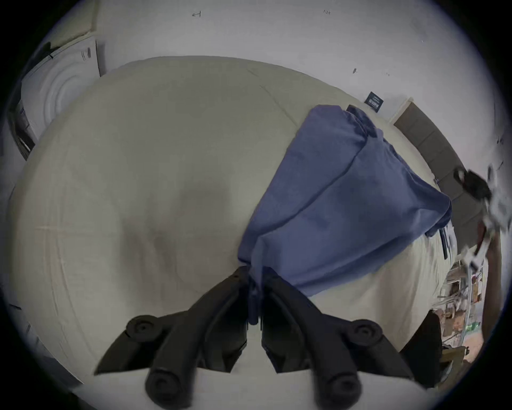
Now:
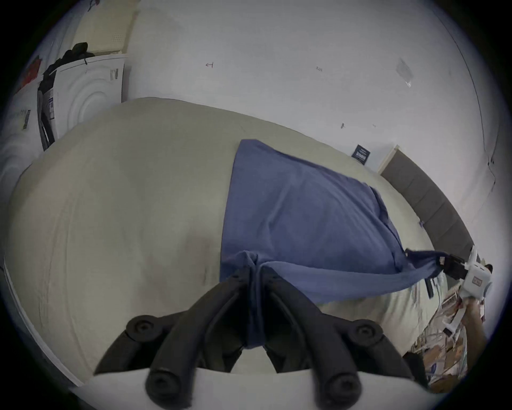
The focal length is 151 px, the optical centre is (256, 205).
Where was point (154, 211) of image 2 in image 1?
[155, 176]
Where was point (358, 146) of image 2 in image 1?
[371, 94]
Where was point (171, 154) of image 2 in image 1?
[167, 103]
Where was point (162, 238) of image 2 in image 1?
[173, 211]
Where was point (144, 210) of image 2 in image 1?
[141, 178]
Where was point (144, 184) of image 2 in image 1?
[137, 143]
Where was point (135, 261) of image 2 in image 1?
[141, 255]
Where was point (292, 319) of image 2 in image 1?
on the gripper
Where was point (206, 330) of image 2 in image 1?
on the gripper
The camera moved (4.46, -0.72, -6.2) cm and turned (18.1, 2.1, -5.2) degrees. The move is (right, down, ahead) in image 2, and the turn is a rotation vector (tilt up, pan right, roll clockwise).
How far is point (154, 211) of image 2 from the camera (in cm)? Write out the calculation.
In image 1: (155, 176)
Lens distortion: too large to triangulate
Depth by eye ≈ 19.8 cm
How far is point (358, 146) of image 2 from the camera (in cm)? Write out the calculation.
In image 1: (371, 94)
Lens distortion: too large to triangulate
Depth by eye ≈ 100.0 cm
